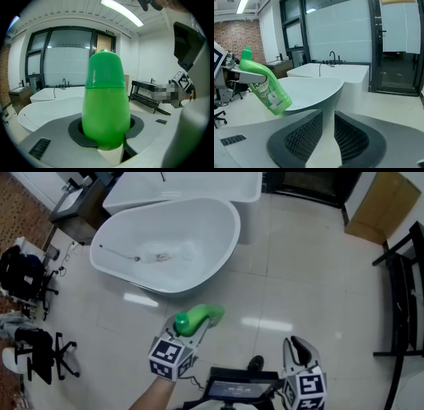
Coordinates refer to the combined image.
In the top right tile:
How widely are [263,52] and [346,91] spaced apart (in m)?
3.69

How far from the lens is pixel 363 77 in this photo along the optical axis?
103.6 cm

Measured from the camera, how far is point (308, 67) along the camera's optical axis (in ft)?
6.32

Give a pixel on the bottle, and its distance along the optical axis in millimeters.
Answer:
[267, 87], 266 millimeters

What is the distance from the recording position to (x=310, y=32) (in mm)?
1947

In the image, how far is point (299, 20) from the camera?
75.43 inches

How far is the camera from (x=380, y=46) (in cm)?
119.4

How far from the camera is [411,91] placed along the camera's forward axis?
45.50 inches

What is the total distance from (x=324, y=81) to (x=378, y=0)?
60.53 inches

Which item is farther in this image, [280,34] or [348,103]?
[280,34]

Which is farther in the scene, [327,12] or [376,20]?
[327,12]

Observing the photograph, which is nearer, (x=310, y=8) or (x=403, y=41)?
(x=403, y=41)

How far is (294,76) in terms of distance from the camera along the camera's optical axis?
5.440 feet

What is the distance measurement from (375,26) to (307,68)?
1.54 metres

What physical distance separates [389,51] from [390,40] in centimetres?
18.0

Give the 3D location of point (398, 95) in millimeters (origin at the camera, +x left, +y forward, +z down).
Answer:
(-1414, 1296, 265)

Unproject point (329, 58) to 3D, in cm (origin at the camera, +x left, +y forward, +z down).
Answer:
(-22.1, 193.8, -56.8)

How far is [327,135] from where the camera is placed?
3.405 feet
